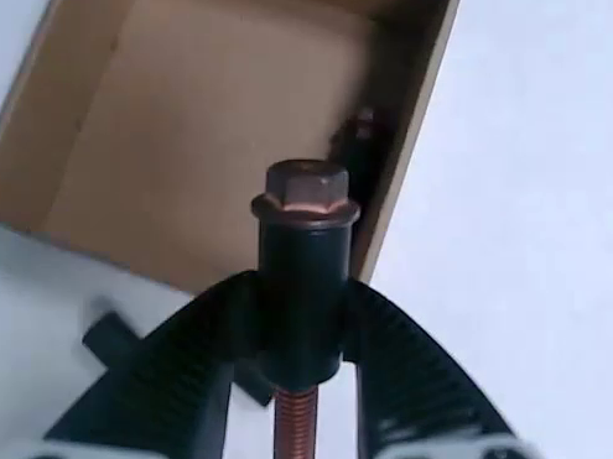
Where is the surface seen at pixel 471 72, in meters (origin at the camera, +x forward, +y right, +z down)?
(0.263, 0.079, -0.075)

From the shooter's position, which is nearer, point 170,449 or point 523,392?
point 170,449

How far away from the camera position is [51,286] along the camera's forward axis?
250 millimetres

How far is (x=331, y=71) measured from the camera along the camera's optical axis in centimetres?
26.6

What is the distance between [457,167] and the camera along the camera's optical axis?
0.839 feet

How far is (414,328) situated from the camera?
4.60 inches

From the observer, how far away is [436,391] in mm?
96

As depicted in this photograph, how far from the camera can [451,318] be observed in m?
0.245

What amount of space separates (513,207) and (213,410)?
0.636 feet

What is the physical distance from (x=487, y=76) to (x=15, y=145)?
8.21 inches

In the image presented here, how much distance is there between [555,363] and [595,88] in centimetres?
12.9

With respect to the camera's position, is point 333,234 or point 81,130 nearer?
point 333,234

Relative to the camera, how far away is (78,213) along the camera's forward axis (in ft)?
0.841

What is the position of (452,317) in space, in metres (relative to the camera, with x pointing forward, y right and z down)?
(0.245, 0.064, 0.039)

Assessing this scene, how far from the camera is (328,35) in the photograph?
0.887 feet

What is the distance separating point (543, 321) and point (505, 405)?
0.130 feet

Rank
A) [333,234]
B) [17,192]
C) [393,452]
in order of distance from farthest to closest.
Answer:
[17,192] → [333,234] → [393,452]

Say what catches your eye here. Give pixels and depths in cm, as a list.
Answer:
- sleeve (300, 269): 12.3 cm
- bolt (305, 196): 12.1 cm
